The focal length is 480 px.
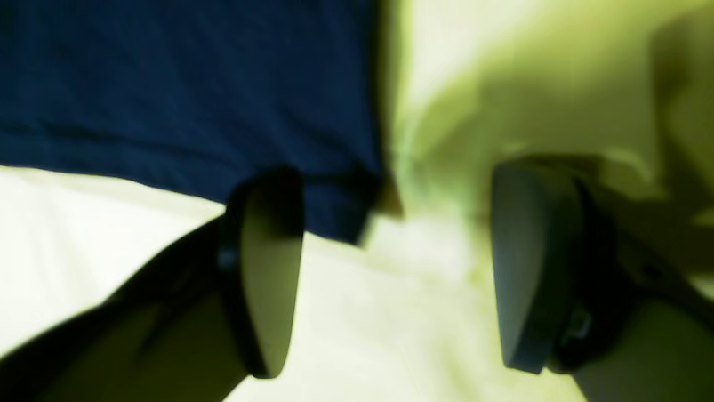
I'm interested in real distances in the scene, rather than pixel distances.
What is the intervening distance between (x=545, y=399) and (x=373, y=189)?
3.22 inches

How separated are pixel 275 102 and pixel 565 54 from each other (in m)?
0.086

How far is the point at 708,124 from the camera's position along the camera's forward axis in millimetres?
91

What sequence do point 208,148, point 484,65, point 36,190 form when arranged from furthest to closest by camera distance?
point 36,190 → point 208,148 → point 484,65

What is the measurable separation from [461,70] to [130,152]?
14.5 cm

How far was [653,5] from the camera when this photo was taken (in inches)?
3.52

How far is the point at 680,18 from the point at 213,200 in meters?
0.156

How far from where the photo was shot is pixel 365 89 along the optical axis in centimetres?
13.2

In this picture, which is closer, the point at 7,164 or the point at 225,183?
the point at 225,183

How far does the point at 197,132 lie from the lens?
0.176 m

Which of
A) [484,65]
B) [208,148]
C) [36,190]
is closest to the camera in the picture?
[484,65]

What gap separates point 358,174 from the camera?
14.5 cm

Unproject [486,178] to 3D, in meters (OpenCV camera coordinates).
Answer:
(0.034, -0.006, 0.123)

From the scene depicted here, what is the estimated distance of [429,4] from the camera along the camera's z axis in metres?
0.114

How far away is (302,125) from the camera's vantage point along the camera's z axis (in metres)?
0.150

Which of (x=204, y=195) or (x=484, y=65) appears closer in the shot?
(x=484, y=65)

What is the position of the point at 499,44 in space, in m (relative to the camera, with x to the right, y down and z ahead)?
(0.033, -0.036, 0.109)

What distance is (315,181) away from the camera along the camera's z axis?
155mm

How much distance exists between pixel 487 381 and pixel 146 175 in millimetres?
152

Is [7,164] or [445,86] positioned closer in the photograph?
[445,86]

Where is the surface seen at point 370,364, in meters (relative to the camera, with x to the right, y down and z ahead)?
(0.005, 0.059, 0.175)

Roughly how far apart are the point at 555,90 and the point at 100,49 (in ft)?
0.533

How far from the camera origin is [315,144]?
0.490 ft
